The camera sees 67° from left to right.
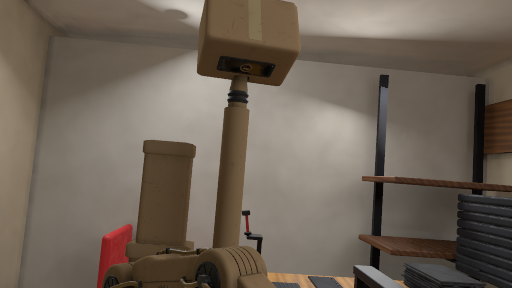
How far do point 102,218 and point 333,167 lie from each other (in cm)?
185.8

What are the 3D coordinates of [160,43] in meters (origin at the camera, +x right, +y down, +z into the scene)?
(-0.827, -0.870, 3.353)

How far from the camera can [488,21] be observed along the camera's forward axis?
95.64 inches

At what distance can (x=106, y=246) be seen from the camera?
7.952ft

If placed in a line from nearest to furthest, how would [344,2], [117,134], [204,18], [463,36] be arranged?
[204,18]
[344,2]
[463,36]
[117,134]

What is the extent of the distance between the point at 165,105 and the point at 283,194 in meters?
1.18

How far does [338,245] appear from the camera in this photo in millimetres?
3092

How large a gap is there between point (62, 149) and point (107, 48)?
34.19 inches

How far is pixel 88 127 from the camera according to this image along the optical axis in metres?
3.03

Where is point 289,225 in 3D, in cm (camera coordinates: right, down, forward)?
(26.6, 64.8, 307.8)

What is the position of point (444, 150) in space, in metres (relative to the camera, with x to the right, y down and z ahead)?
(1.566, 0.054, 3.215)

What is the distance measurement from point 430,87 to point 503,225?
153.4 centimetres

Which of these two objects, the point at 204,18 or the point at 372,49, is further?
the point at 372,49

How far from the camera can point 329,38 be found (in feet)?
9.60

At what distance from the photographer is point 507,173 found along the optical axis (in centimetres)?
298.4

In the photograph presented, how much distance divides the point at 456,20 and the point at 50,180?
121.54 inches

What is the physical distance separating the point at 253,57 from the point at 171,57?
8.348ft

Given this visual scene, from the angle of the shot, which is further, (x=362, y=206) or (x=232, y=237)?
(x=362, y=206)

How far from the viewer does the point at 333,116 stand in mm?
3172

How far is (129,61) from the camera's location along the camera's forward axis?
3092 millimetres

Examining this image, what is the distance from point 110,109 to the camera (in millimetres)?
3052

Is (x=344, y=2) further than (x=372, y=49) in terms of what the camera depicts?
No

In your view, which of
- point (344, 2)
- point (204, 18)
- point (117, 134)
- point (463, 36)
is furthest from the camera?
point (117, 134)
